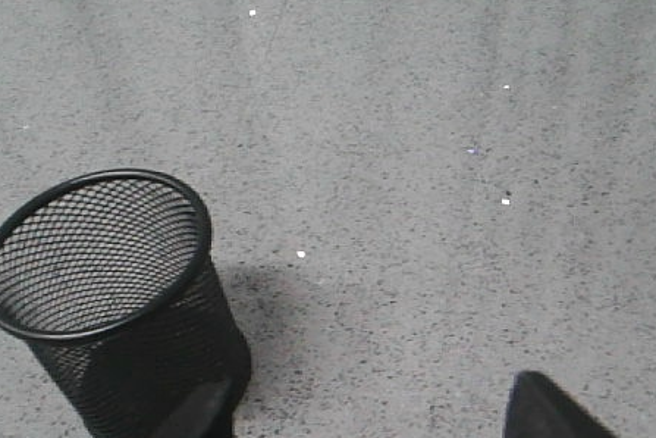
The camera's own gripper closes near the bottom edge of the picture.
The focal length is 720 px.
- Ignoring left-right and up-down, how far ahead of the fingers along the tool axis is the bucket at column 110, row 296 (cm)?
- 21.9cm.
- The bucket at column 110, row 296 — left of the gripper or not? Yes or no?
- Yes.
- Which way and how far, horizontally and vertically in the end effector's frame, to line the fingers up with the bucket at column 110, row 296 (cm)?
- Left: 12.4cm, then down: 7.9cm.
